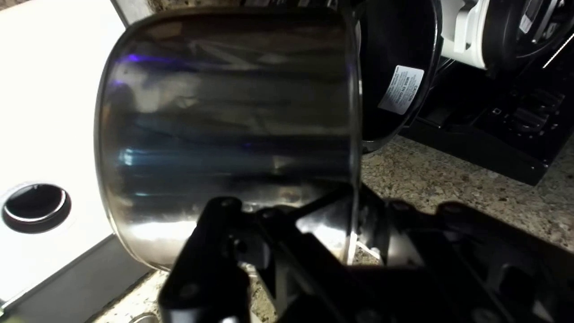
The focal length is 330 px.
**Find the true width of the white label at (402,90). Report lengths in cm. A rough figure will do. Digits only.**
4

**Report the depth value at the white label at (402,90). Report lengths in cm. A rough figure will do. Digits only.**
49

